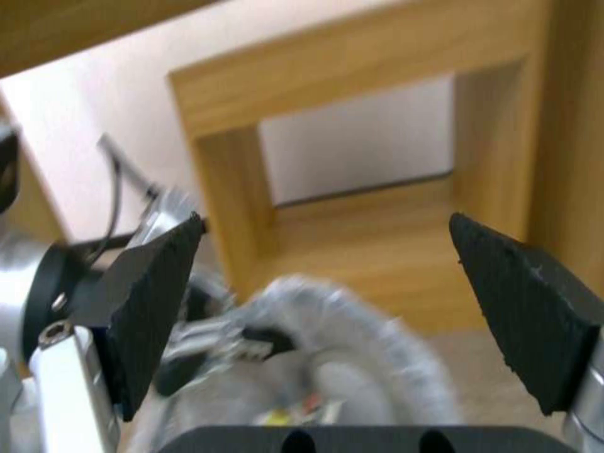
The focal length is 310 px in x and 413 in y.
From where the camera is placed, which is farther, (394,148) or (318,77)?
(394,148)

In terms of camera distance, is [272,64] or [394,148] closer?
[272,64]

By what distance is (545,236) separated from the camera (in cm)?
60.5

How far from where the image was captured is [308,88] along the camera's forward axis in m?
0.51

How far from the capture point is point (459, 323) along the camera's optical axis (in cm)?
63.0

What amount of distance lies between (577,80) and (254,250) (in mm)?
679

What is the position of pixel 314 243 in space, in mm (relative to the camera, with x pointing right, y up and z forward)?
(31, -35, 817)

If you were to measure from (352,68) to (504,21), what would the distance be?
0.728ft

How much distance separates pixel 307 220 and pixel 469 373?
504 millimetres

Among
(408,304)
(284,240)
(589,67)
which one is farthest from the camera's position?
(284,240)

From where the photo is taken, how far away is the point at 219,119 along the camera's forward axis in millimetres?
541

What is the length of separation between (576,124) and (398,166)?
60.5 centimetres

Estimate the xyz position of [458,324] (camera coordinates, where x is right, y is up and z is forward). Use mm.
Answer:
(323, -152, 630)

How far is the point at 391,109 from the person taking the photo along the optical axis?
1.03 m

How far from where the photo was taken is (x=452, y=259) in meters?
0.65

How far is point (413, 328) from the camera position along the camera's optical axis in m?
0.65

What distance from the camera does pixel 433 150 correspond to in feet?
3.44

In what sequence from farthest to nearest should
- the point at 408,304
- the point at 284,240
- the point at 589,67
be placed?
the point at 284,240
the point at 408,304
the point at 589,67

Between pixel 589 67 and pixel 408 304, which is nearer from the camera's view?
pixel 589 67

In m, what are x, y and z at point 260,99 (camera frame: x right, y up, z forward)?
(-0.072, 0.161, 0.521)

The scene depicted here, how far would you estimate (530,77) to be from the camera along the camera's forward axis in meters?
0.46

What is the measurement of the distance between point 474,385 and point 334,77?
471 mm

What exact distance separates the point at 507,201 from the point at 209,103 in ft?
1.78
